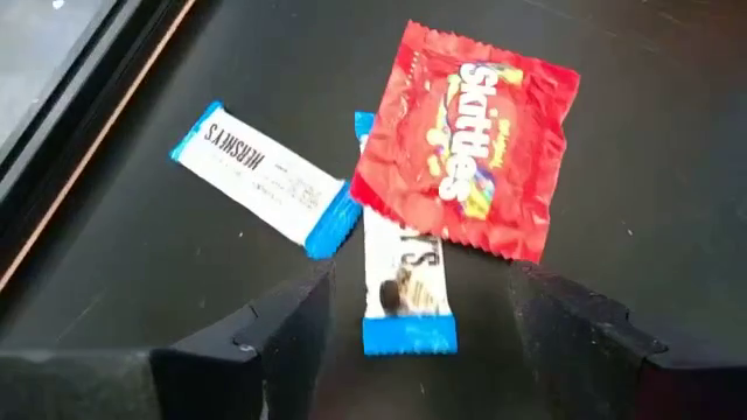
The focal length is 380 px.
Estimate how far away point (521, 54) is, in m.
0.162
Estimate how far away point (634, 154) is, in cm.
14.6
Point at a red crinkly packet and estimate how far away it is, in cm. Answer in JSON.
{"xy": [458, 168], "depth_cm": 14.1}
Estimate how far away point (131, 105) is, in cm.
18.5
